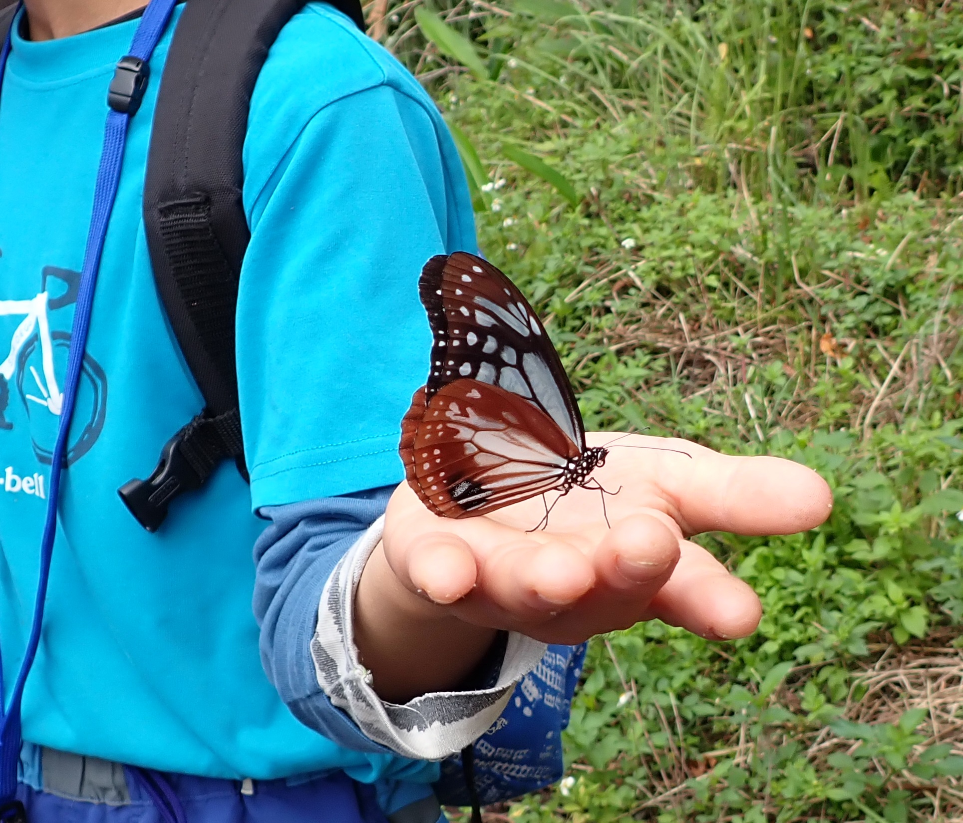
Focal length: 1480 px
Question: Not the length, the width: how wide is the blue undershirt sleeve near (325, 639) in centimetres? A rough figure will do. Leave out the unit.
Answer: 10

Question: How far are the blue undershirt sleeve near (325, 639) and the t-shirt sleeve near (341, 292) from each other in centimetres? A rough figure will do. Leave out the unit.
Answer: 12

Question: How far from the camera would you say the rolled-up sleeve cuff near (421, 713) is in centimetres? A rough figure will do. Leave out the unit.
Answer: 46

